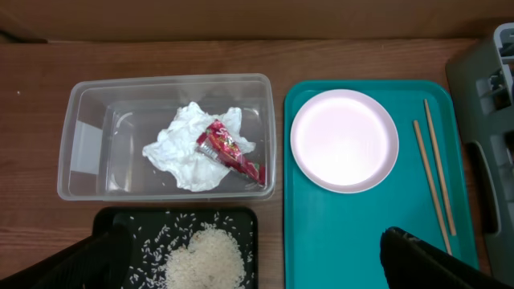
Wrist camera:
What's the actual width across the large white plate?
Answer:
Close to 0.188m.
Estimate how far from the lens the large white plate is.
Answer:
I'd estimate 0.472m.
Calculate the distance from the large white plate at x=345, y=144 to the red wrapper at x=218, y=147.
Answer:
Straight line: 0.227m.
